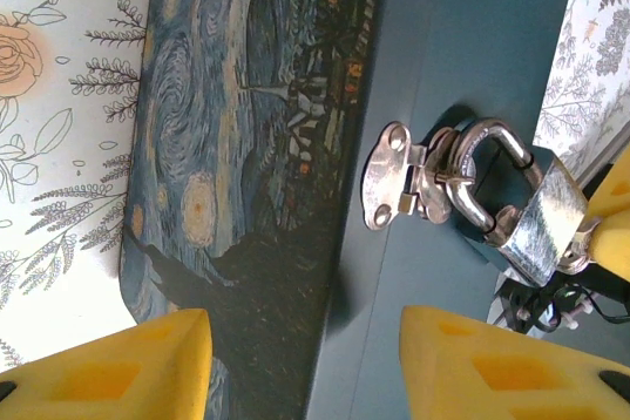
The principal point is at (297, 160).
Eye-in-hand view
What would the camera-frame (x right, y down, z forward) coordinates of the hasp be, in cm, if you shifted the origin to the gripper's fingertips?
Answer:
(1.8, -3.1, 0.2)
Relative to the point where the closed fingertips meet, find the position of the padlock along the camera axes x right, y down, z forward. Give the answer in cm.
Answer:
(5.9, -2.1, 1.9)
